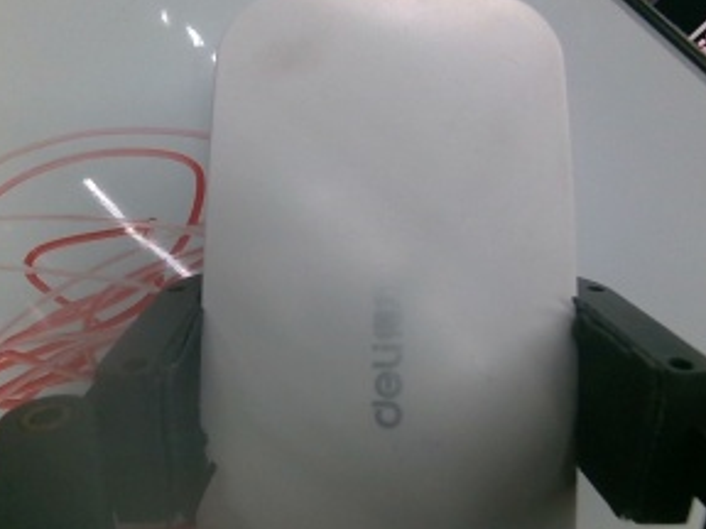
depth from camera for the red scribble located at (18, 314)
(in millimetres) Return JSON. -> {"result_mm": 112}
Between the spot at pixel (511, 483) and the spot at pixel (175, 170), which is nearer the lens? Return JSON. -> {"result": "spot at pixel (511, 483)"}
is the spot at pixel (77, 187) more distant from the lens than the spot at pixel (366, 304)
Return JSON. -> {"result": true}
Could you estimate how far the spot at pixel (204, 295) is from the camera? (in millimetres) Return JSON. -> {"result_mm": 85}
Need depth of the spot at pixel (403, 253) from the camera. (in millimetres) Return JSON. -> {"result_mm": 84}
